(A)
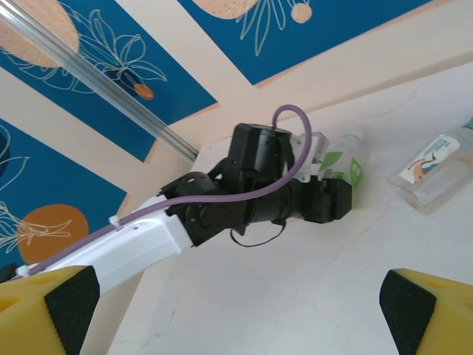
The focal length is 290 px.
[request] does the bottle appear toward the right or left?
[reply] right
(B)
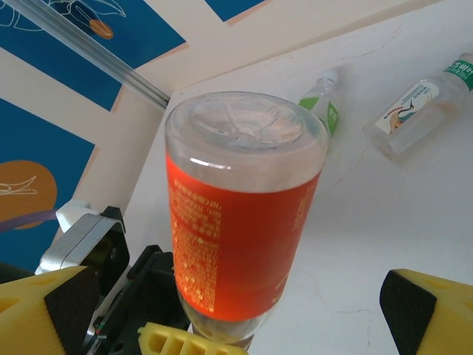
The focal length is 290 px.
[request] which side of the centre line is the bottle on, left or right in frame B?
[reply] right
